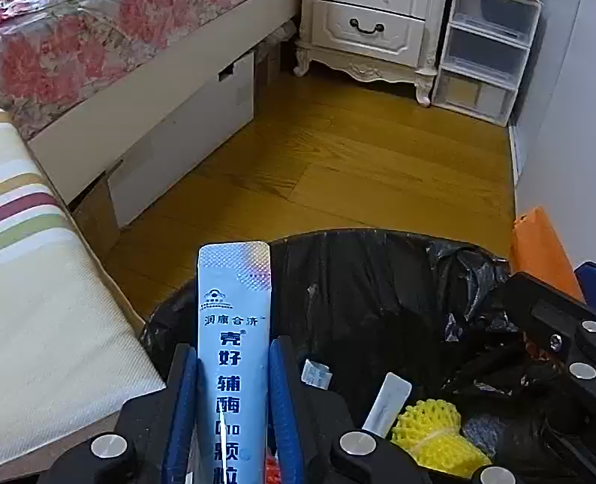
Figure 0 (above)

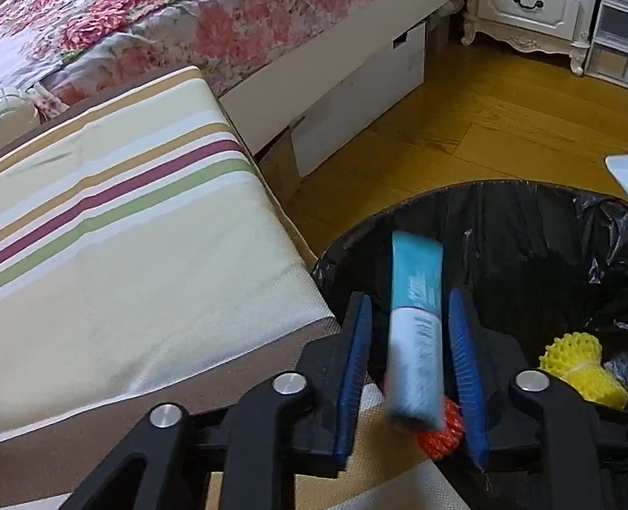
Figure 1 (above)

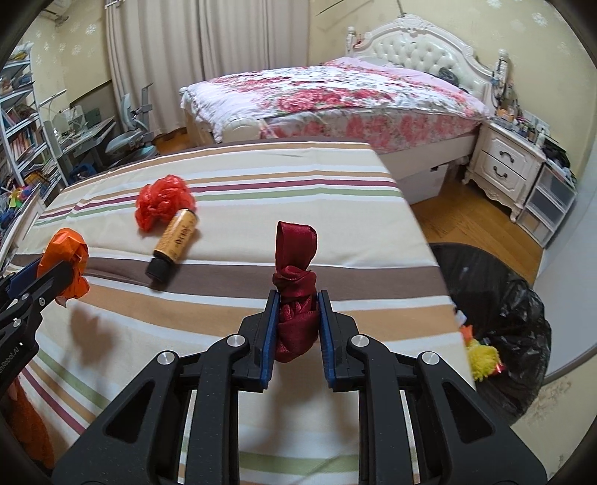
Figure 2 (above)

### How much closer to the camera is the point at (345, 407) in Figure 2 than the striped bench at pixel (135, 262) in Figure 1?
7.3 centimetres

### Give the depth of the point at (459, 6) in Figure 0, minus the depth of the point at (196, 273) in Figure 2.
121.9 centimetres

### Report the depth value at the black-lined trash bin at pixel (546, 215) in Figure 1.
Approx. 25.8 centimetres

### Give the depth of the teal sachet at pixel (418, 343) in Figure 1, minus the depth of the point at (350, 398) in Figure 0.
-17.5 centimetres

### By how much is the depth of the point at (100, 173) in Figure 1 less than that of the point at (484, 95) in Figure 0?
133.6 centimetres

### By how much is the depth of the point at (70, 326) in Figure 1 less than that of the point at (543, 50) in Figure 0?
111.5 centimetres

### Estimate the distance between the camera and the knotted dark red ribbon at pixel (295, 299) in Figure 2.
Approx. 10.9 centimetres

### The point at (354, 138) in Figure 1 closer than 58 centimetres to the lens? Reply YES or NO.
NO

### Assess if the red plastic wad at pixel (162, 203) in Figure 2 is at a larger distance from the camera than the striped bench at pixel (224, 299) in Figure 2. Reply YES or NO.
YES

